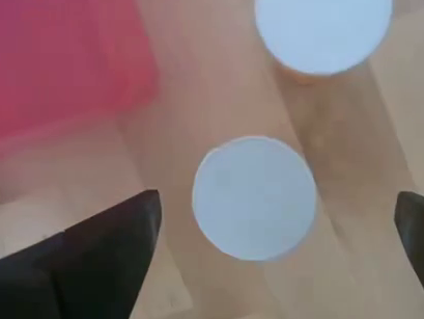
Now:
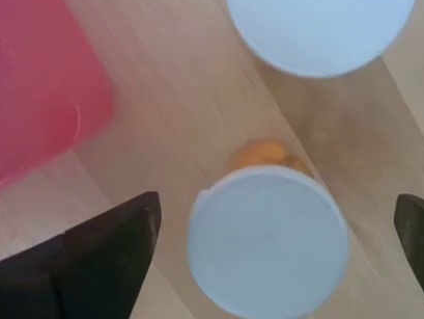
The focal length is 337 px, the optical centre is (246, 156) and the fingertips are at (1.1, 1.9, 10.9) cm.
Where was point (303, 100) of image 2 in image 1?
[308, 111]
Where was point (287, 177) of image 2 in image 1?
[279, 145]
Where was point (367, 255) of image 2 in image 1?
[343, 250]
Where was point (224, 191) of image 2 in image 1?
[229, 150]
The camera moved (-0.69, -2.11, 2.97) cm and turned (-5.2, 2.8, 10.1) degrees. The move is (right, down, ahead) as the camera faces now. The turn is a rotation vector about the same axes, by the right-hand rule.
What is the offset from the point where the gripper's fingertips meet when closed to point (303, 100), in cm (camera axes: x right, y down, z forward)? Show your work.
Match in image 1: (308, 111)
Lens distortion: small
Without the rotation = (308, 111) rotated by (5.2, -2.8, -10.1) degrees = (281, 71)
Disparity in y = 71 − 100 = -29 px
Pixels from centre = 71 − 156 = -85 px
Depth = (focal length × move down − pixels from centre × move ahead) / disparity = (337 × (-2.11) − (-85) × 2.97) / (-29) = (-711.07 − (-252.45)) / (-29) = -458.62 / (-29) = 15.8 cm
Right of the camera = (x − centre x) × depth / focal length = (303 − 246) × 15.8 / 337 = 2.7 cm
Down from the camera = (y − centre y) × depth / focal length = (100 − 156) × 15.8 / 337 = -2.6 cm
Offset = (right, down, depth) − fingertips = (2.7, -2.6, 15.8) − (1.1, 1.9, 10.9) = (1.6, -4.5, 4.9) cm
Between the fingers? no
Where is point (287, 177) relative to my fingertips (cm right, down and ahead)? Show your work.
Match in image 1: (279, 145)
Lens distortion: small
Without the rotation = (279, 145) rotated by (5.2, -2.8, -10.1) degrees = (258, 110)
Disparity in y = 110 − 177 = -67 px
Pixels from centre = 110 − 156 = -46 px
Depth = (focal length × move down − pixels from centre × move ahead) / disparity = (337 × (-2.11) − (-46) × 2.97) / (-67) = (-711.07 − (-136.62)) / (-67) = -574.45 / (-67) = 8.6 cm
Right of the camera = (x − centre x) × depth / focal length = (287 − 246) × 8.6 / 337 = 1.0 cm
Down from the camera = (y − centre y) × depth / focal length = (177 − 156) × 8.6 / 337 = 0.5 cm
Offset = (right, down, depth) − fingertips = (1.0, 0.5, 8.6) − (1.1, 1.9, 10.9) = (-0.1, -1.4, -2.3) cm
Between the fingers? no
